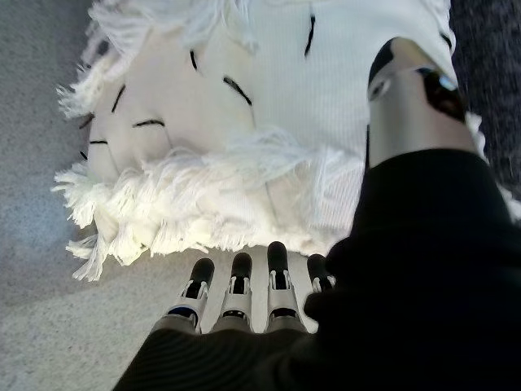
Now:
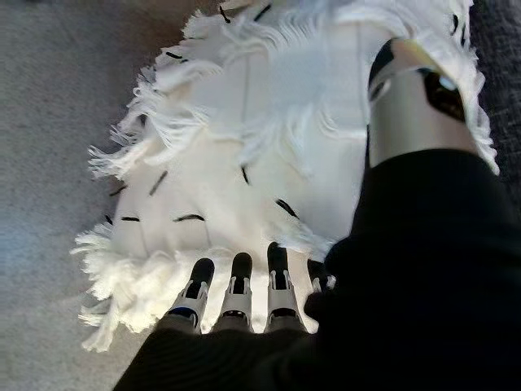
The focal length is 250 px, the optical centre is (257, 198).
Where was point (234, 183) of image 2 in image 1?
[185, 75]
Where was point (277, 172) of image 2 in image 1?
[224, 52]
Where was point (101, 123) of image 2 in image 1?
[66, 63]
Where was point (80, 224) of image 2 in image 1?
[57, 163]
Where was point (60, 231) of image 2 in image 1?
[38, 170]
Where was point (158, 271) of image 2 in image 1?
[130, 188]
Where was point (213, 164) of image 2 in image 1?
[165, 62]
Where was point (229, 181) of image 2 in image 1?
[182, 75]
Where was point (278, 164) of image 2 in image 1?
[224, 44]
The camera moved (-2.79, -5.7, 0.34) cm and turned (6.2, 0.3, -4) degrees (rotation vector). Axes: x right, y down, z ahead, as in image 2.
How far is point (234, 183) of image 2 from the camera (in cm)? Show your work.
Match in image 1: (185, 75)
Lens distortion: small
With the camera's turn undone = (185, 75) rotated by (-6.2, -0.3, 4) degrees = (194, 102)
Disparity in y = 102 − 183 = -81 px
Pixels from centre = 102 − 198 = -96 px
Depth = (focal length × move down − pixels from centre × move ahead) ÷ disparity = (250 × (-5.7) − (-96) × 0.34) ÷ (-81) = (-1425 − (-32.64)) ÷ (-81) = -1392.36 ÷ (-81) = 17.2 cm
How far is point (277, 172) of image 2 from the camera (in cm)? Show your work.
Match in image 1: (224, 52)
Lens distortion: small
With the camera's turn undone = (224, 52) rotated by (-6.2, -0.3, 4) degrees = (233, 84)
Disparity in y = 84 − 172 = -88 px
Pixels from centre = 84 − 198 = -114 px
Depth = (focal length × move down − pixels from centre × move ahead) ÷ disparity = (250 × (-5.7) − (-114) × 0.34) ÷ (-88) = (-1425 − (-38.76)) ÷ (-88) = -1386.24 ÷ (-88) = 15.8 cm
